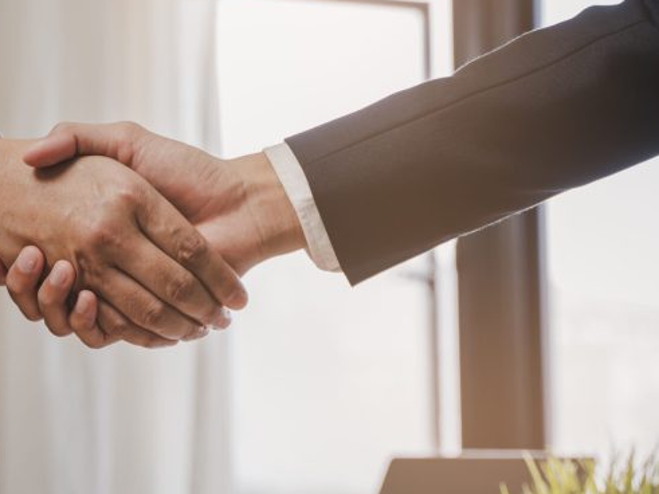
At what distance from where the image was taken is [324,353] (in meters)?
3.57

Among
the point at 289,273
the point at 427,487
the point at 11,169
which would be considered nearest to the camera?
the point at 11,169

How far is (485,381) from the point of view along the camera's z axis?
2980mm

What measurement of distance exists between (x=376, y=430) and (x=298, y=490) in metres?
0.35

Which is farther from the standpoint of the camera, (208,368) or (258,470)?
(258,470)

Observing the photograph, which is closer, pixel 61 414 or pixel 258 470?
pixel 61 414

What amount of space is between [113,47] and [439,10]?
3.25 ft

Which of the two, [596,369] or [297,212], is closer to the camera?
[297,212]

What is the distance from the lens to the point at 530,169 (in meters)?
1.24

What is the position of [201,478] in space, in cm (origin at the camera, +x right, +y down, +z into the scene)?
(-32, 58, 273)

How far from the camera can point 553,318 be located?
119 inches

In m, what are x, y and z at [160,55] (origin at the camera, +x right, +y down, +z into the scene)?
(-0.44, -0.50, 2.83)

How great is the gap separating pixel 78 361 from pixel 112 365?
3.5 inches

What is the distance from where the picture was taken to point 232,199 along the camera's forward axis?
1344 millimetres

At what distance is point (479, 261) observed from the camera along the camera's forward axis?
298 centimetres

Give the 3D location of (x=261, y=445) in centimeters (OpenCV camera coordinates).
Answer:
(-22, 64, 355)

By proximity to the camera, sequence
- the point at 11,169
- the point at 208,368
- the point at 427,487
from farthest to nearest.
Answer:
1. the point at 208,368
2. the point at 427,487
3. the point at 11,169

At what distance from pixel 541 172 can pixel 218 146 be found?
1640 millimetres

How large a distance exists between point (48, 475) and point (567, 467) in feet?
6.02

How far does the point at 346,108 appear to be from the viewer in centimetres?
322

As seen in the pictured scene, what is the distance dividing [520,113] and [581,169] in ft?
0.31

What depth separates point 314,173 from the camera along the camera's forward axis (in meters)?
1.28

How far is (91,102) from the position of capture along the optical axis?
285 cm
